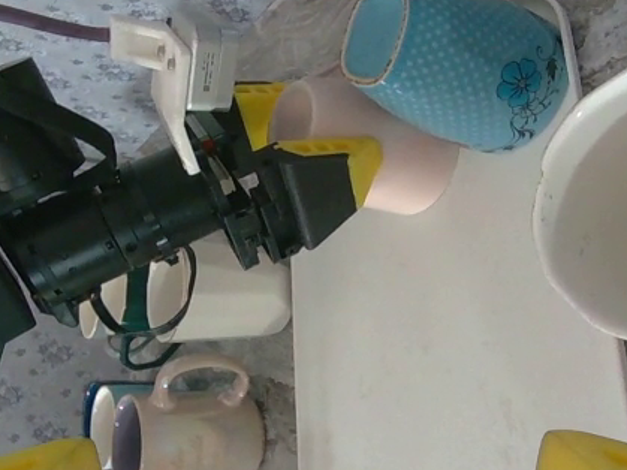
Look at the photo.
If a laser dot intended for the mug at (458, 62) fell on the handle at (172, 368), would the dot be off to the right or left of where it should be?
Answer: Left.
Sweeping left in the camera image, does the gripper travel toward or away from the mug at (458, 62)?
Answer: Away from.
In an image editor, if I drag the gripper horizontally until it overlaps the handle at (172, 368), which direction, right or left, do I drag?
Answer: Left.
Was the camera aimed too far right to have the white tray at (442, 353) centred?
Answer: No.
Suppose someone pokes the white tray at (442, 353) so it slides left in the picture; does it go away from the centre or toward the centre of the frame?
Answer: Toward the centre.
